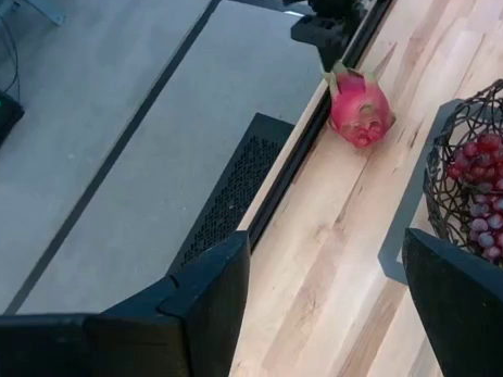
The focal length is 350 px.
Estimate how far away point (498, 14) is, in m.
0.59
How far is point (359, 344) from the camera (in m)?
0.47
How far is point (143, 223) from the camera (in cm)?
171.0
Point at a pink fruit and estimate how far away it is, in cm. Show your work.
Location: (361, 121)
Edge pixels: (331, 115), (380, 90)
Size in pixels = sqrt((380 - 331)^2 + (115 - 90)^2) = 55 px
Real size ≈ 8.0 cm
Depth = focal length * real size / size in pixels = 350 * 8.0 / 55 = 50.9 cm
